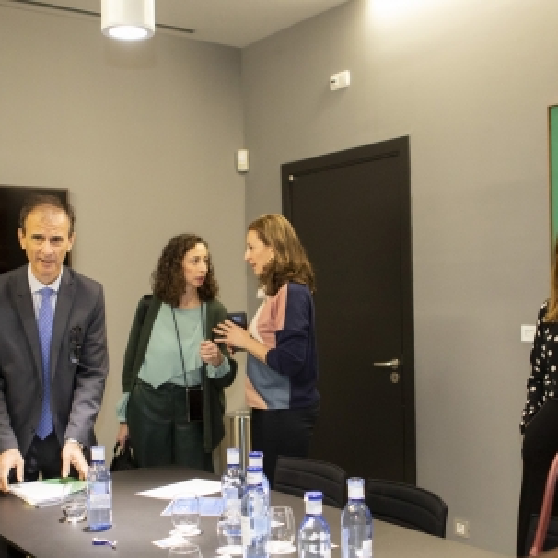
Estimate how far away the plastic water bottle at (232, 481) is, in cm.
250.1
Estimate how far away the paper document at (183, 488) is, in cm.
293.8
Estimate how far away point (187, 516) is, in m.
2.408
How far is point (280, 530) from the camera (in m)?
2.273
